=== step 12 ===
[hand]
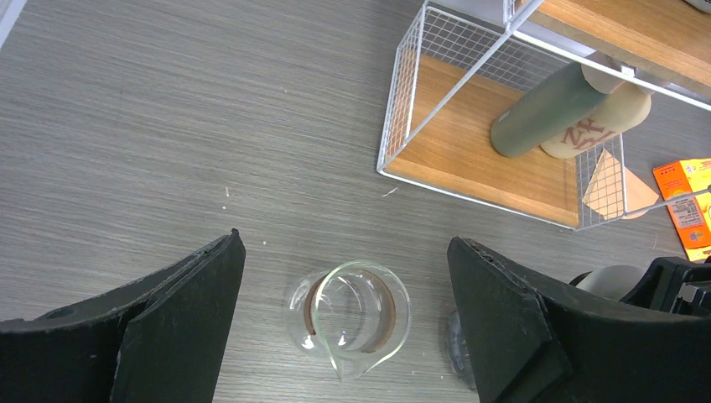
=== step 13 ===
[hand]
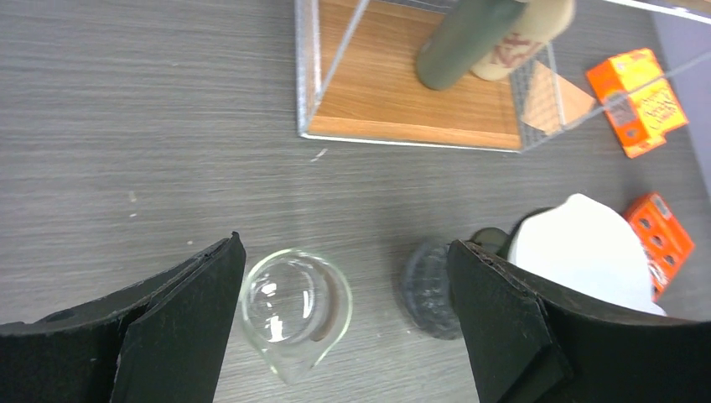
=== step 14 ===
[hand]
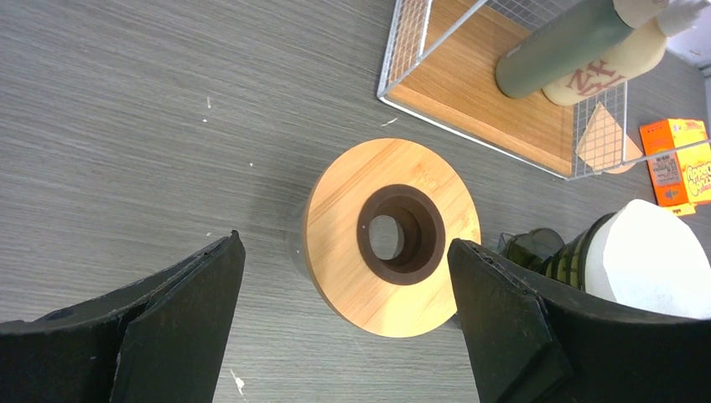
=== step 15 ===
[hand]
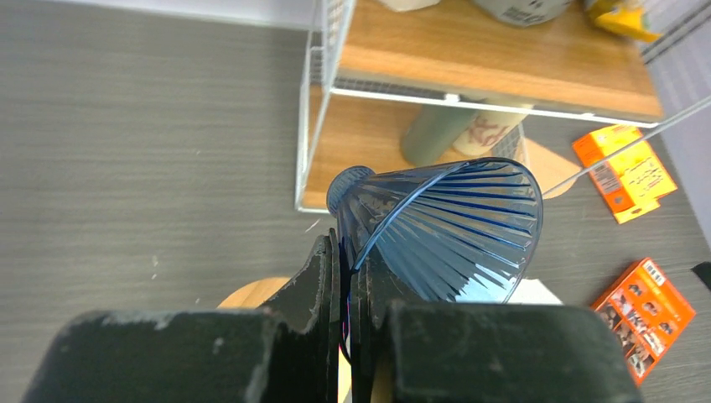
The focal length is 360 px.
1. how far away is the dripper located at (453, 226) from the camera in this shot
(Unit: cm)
15.9 cm
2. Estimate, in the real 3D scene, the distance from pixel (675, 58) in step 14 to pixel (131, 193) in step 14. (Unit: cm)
92.1 cm
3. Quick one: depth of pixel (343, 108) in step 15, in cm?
52.9 cm
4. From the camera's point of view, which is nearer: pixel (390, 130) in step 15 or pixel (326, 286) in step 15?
Pixel (326, 286) in step 15
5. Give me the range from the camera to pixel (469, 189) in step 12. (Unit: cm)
46.3 cm
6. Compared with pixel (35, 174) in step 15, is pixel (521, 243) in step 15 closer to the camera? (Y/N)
Y
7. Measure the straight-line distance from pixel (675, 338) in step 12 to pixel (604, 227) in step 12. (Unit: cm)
57.8 cm
